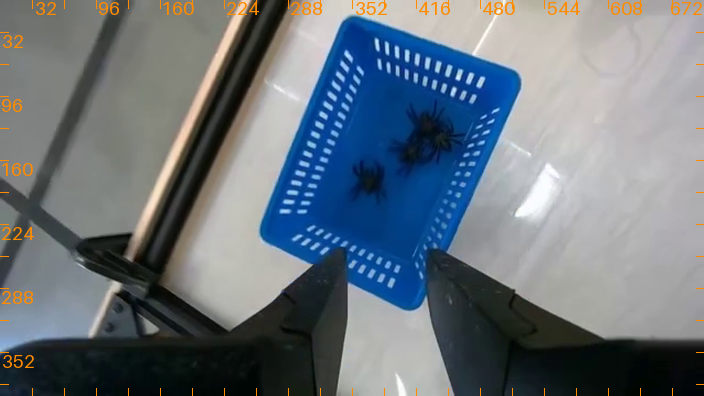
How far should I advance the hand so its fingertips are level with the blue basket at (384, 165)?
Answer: about 0.165 meters
